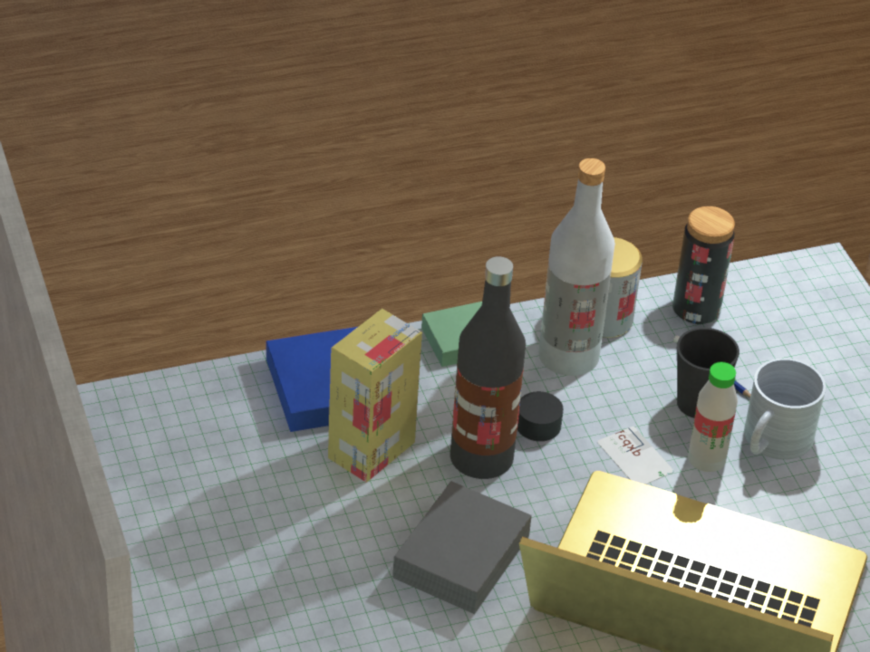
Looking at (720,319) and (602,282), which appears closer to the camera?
(602,282)

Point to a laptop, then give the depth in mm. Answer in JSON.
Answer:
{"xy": [695, 562], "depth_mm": 2694}

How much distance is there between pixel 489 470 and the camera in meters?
2.782

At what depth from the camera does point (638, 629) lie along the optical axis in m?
2.577

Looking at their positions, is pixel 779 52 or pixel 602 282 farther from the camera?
pixel 779 52

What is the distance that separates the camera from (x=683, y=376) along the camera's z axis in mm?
2842

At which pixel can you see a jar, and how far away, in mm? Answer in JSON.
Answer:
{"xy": [703, 264], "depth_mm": 2933}

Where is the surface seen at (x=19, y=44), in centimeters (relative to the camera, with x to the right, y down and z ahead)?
(-83.2, -56.4, 476.5)

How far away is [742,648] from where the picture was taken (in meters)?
2.505

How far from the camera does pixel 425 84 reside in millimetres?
4737

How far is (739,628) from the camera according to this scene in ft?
8.029

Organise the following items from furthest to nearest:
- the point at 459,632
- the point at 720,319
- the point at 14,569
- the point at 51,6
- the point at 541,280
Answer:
1. the point at 51,6
2. the point at 541,280
3. the point at 720,319
4. the point at 14,569
5. the point at 459,632

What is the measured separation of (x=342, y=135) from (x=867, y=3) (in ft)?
3.980

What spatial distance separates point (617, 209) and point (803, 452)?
5.524 ft

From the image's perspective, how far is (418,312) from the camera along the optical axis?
4242 millimetres

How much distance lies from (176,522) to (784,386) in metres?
0.749

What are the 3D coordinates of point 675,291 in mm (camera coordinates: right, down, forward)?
(303, -44, 2999)

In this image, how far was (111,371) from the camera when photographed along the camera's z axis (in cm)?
409.2

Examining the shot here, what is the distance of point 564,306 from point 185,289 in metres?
1.527
